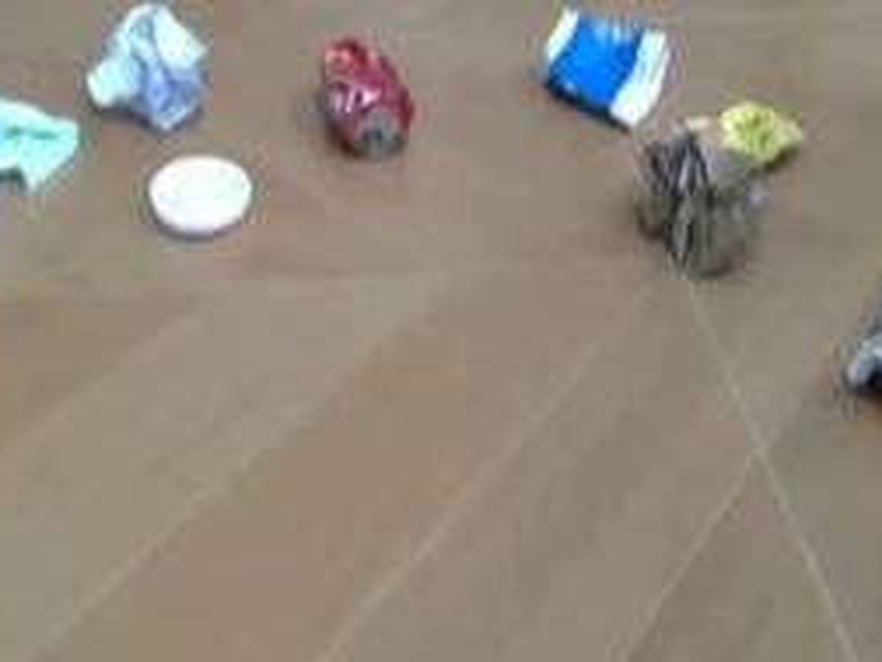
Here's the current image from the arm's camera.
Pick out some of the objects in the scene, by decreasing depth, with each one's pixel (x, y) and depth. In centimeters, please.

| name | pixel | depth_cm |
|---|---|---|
| blue and white packet | [607, 68] | 116.3 |
| crumpled white paper | [152, 68] | 113.5 |
| yellow wrapper | [761, 131] | 111.2 |
| crushed red can | [365, 103] | 110.0 |
| white round lid | [194, 194] | 104.5 |

